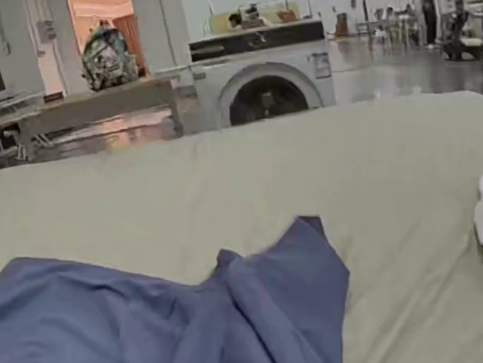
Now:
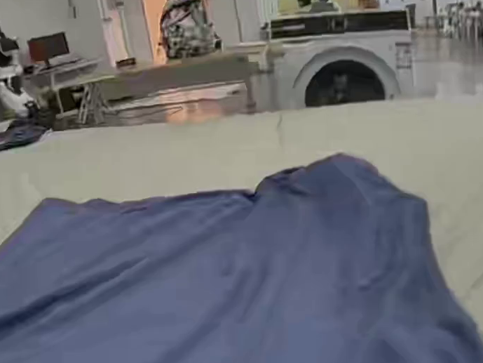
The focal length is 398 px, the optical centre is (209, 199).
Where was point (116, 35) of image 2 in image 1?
[51, 68]
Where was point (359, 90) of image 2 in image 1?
[287, 105]
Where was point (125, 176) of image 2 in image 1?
[47, 214]
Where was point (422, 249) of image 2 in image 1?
[311, 262]
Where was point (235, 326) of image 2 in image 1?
[131, 351]
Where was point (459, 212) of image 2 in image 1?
[358, 220]
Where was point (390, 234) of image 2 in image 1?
[281, 250]
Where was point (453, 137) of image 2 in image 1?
[363, 144]
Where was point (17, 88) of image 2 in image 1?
out of view
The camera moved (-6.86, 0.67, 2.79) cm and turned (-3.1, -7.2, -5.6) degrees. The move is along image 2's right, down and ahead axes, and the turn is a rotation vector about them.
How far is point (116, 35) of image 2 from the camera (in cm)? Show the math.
Same point in image 1: (51, 68)
Lens distortion: too large to triangulate
Depth ≈ 638.4 cm
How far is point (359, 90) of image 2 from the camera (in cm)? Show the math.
Same point in image 1: (287, 105)
Lens distortion: too large to triangulate
Depth ≈ 159.8 cm
